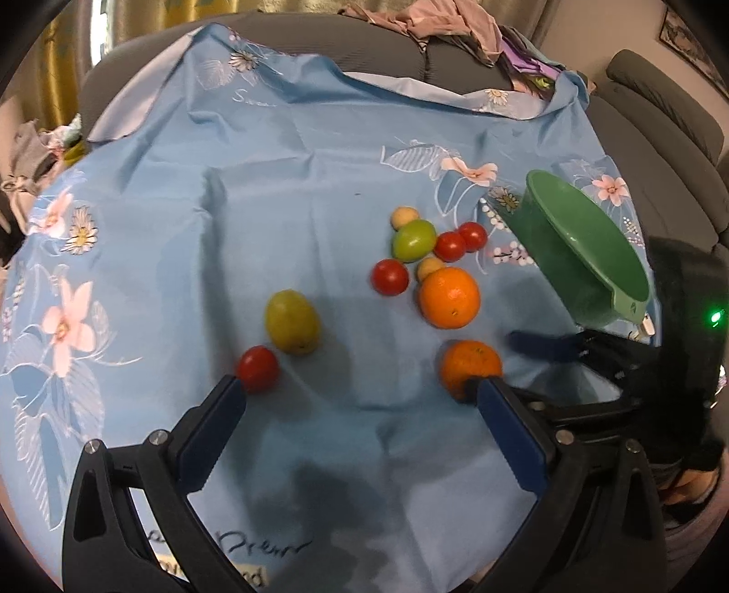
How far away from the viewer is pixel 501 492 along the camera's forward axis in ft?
0.436

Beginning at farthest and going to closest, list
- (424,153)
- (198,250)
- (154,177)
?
(424,153)
(154,177)
(198,250)

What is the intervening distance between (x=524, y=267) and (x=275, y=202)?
249mm

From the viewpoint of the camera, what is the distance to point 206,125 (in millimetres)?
309

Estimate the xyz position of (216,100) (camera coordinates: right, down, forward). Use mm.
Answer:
(-254, -337, 335)

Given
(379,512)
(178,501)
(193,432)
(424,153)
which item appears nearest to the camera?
(178,501)

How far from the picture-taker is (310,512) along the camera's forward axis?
108mm

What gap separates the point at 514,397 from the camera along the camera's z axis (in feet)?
0.289

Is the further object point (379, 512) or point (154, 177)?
point (154, 177)

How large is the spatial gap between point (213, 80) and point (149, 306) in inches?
16.84

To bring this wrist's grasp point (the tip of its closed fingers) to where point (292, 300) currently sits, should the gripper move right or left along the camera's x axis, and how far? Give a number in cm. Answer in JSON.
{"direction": "left", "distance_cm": 4.5}

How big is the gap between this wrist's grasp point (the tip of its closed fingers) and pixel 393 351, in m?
0.068

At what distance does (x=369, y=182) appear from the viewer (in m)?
0.295

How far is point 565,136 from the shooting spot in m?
0.539

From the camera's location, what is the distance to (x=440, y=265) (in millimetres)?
221

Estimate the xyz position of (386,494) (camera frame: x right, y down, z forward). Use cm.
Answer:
(1.1, 10.0, 11.7)

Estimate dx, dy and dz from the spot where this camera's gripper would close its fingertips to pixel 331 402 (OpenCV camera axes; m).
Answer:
(-0.021, 0.031, 0.036)

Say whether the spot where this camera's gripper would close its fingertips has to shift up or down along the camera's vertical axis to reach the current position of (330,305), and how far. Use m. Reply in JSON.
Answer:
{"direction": "up", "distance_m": 0.030}

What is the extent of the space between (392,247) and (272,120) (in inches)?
9.35

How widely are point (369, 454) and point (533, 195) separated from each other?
0.257m

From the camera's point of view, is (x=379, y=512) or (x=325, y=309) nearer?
(x=379, y=512)

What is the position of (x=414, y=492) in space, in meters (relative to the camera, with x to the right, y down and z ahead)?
(0.027, 0.107, 0.125)

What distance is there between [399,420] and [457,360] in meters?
0.052

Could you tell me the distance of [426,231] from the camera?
0.758 ft

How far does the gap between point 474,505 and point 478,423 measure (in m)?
0.057

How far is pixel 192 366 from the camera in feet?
0.505

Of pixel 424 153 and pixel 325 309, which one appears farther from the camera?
pixel 424 153
